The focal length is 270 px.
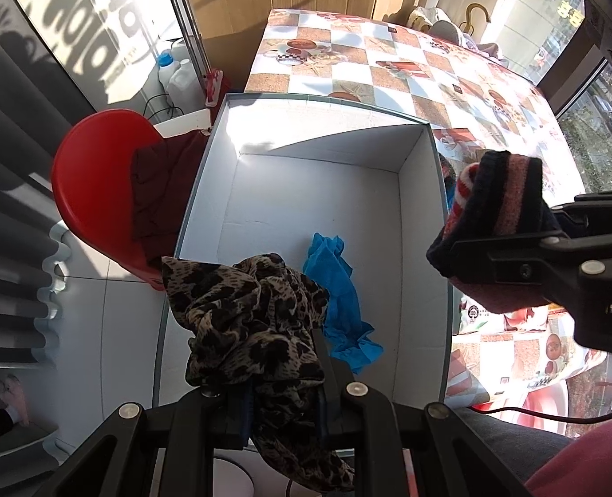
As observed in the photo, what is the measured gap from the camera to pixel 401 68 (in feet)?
1.325

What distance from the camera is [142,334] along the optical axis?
2.448 ft

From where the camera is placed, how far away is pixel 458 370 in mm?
253

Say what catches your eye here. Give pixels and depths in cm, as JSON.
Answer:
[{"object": "white box", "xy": [316, 215], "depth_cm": 29.6}]

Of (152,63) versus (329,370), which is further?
(152,63)

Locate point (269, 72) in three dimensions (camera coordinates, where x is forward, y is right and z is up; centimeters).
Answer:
(37.1, -5.1, 28.6)

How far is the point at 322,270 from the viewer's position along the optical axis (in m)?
0.237

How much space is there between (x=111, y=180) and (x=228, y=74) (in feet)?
2.563

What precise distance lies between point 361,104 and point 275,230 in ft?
0.518

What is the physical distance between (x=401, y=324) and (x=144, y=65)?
1156 millimetres

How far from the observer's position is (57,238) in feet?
2.499

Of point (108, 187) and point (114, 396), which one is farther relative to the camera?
point (114, 396)

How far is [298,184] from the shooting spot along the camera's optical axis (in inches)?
12.07

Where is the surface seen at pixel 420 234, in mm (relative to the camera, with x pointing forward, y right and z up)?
(247, 111, 15)

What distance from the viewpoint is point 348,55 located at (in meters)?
0.401

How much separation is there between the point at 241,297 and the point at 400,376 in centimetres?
22.1

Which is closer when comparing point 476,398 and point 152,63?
point 476,398

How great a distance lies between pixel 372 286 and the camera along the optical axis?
276 millimetres
